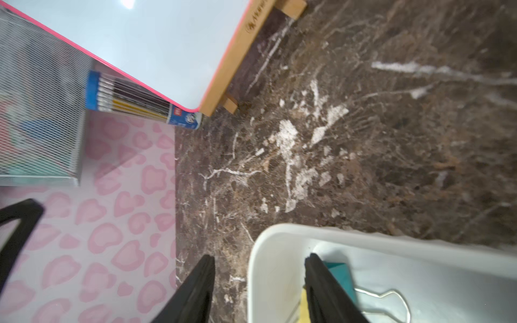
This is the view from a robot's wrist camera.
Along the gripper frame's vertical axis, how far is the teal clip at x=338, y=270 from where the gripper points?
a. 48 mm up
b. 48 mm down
b

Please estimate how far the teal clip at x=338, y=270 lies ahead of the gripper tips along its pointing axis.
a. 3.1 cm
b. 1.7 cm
a

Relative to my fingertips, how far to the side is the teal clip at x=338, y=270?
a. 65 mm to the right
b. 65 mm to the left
a

